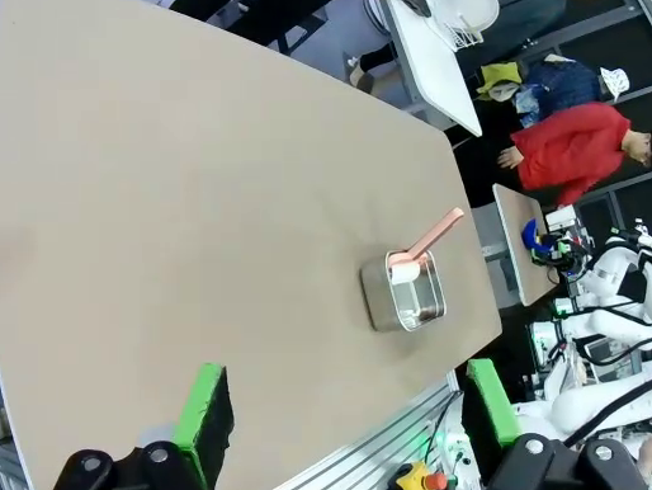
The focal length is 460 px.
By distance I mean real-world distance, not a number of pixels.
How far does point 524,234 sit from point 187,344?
7.187 ft

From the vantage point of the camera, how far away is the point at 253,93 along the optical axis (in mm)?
615

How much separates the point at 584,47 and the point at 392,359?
3.998 m

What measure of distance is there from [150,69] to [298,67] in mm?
307

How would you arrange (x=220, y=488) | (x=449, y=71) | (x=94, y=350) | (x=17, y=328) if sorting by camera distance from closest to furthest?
(x=17, y=328) < (x=94, y=350) < (x=220, y=488) < (x=449, y=71)

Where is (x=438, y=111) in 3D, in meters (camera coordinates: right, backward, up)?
(0.374, -1.472, 0.450)

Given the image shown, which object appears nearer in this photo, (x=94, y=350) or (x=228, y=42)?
(x=94, y=350)

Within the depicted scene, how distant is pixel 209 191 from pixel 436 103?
1.057 m

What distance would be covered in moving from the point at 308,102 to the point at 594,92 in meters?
2.715

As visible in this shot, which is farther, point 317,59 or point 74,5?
point 317,59

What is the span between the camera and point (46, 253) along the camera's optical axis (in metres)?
0.337

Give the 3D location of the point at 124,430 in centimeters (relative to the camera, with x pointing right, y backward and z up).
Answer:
(-17.3, -34.7, -15.8)

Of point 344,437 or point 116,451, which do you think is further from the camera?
point 344,437

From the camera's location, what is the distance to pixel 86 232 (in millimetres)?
374

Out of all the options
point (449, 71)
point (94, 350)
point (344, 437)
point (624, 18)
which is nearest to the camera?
point (94, 350)

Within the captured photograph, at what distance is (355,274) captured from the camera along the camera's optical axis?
0.695m

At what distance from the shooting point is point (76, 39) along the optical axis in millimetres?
401

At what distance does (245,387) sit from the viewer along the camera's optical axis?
0.468 metres

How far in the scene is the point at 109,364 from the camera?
35.7 centimetres

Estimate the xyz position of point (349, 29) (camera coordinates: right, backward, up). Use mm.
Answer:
(143, -2749, 1384)

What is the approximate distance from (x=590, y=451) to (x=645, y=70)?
438.6 cm

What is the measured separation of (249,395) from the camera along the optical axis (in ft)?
1.537

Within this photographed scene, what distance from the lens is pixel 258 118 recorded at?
0.609 meters
